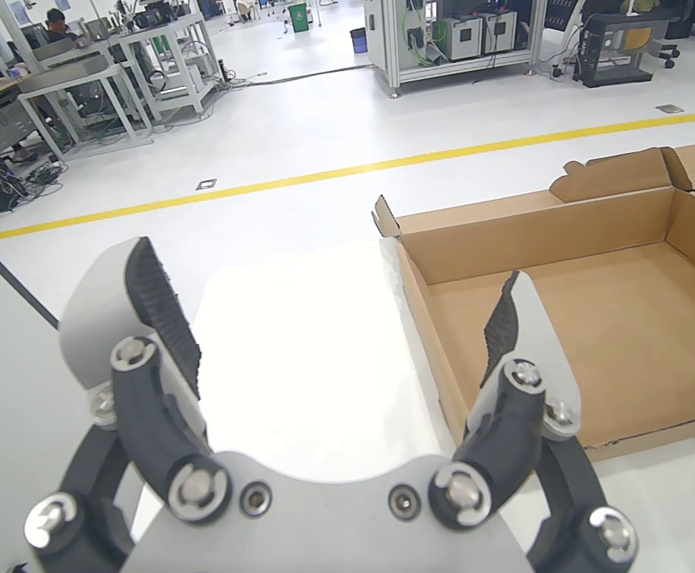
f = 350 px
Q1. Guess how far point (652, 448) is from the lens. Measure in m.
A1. 0.262

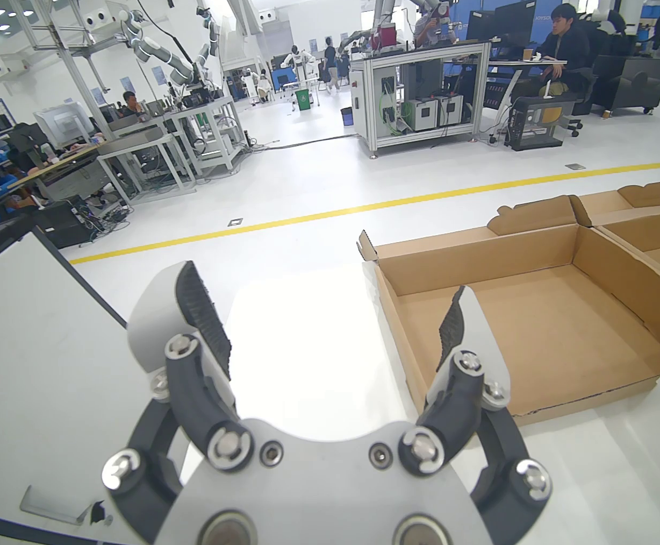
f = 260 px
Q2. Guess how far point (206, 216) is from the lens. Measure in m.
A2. 2.503

